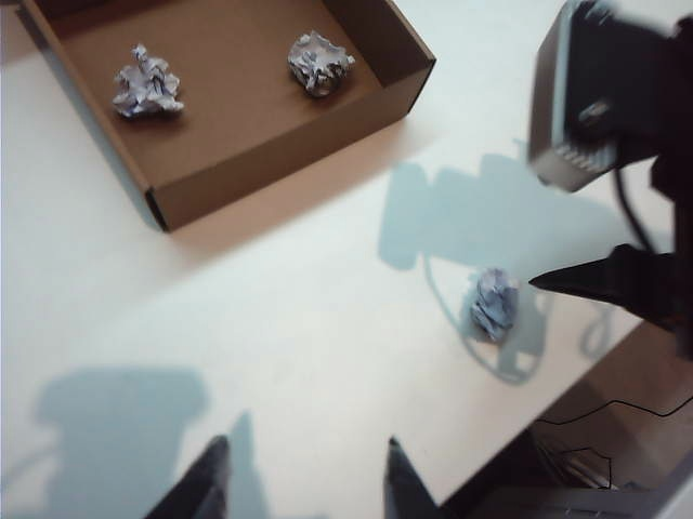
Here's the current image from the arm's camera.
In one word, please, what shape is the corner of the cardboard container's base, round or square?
Square
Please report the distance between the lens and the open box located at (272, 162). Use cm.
The depth of the open box located at (272, 162) is 31.9 cm.
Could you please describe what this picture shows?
A robot's wrist camera looks down on a white table with crumpled paper balls in and outside an open cardboard box, while a dark robotic arm reaches in from the right.
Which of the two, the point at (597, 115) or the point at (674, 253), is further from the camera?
Between the point at (597, 115) and the point at (674, 253), the greater distance from the camera belongs to the point at (674, 253).
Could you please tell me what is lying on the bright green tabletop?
The tabletop is actually white, and a crumpled piece of paper is lying on it.
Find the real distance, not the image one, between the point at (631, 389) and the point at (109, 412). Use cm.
The estimated distance from the point at (109, 412) to the point at (631, 389) is 117.5 cm.
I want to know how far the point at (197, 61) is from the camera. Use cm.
From the look of it, the point at (197, 61) is 36.2 cm from the camera.
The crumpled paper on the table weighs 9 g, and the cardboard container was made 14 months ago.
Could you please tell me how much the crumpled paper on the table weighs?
The crumpled paper on the table weighs 9 g.
